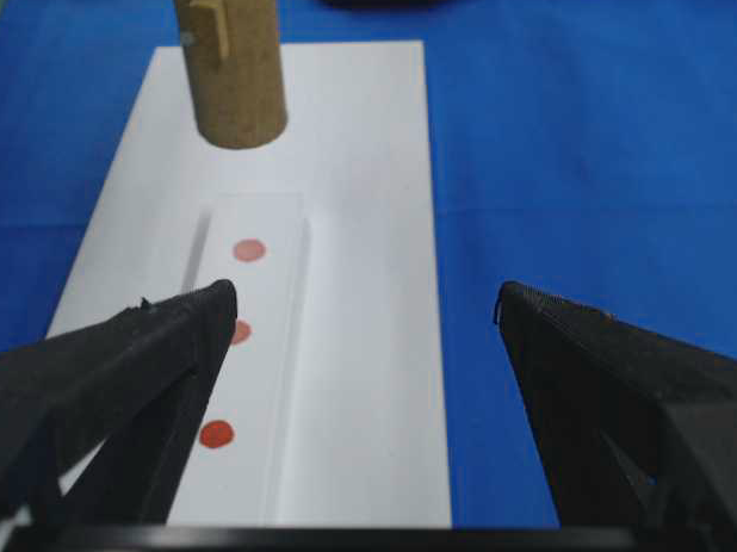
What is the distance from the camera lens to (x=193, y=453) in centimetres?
35.9

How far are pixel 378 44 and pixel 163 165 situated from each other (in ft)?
0.70

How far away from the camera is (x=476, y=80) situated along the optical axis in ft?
1.95

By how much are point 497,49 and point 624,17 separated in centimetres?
12.1

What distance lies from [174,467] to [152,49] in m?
0.57

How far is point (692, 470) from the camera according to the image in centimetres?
8.9

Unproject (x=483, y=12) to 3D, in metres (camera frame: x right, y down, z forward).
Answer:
(0.100, -0.230, 0.662)

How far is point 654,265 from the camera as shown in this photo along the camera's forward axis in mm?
462

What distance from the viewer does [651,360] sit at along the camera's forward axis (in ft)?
0.36

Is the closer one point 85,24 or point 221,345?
point 221,345

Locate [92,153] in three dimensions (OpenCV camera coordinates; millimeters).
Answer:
(-201, -90, 549)

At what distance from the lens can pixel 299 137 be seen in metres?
0.55

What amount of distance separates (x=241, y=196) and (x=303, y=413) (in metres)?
0.16

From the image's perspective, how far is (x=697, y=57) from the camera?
607mm

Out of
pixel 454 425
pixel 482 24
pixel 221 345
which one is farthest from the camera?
pixel 482 24

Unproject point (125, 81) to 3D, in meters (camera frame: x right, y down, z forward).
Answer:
(-0.196, -0.157, 0.608)

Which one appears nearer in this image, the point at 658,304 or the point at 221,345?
the point at 221,345

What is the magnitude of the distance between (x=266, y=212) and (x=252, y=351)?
107 mm

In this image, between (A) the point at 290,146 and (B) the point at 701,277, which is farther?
(A) the point at 290,146

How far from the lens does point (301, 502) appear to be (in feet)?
1.19

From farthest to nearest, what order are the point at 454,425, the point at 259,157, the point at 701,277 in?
the point at 259,157 → the point at 701,277 → the point at 454,425

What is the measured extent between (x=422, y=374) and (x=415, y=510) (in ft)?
0.25

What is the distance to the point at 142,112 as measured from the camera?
1.897ft
